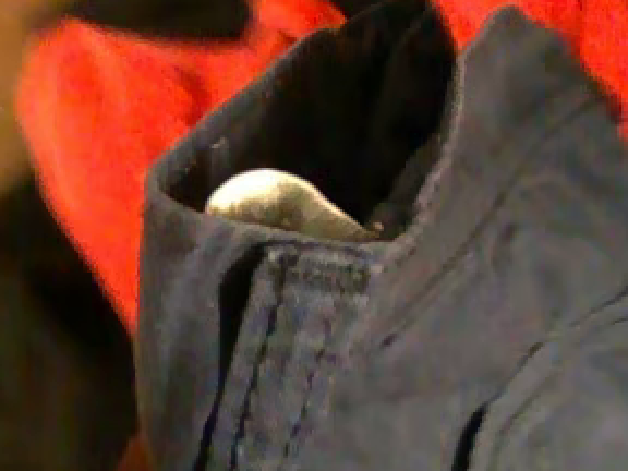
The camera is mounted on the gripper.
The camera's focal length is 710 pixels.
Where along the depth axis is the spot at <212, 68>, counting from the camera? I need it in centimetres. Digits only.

24.6

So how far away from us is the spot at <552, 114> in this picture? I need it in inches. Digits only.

12.1

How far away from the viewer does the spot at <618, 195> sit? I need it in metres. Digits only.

0.320

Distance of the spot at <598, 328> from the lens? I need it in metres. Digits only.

0.313

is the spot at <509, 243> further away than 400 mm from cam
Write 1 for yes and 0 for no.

0

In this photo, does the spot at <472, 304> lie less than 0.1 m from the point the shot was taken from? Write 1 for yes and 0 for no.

0

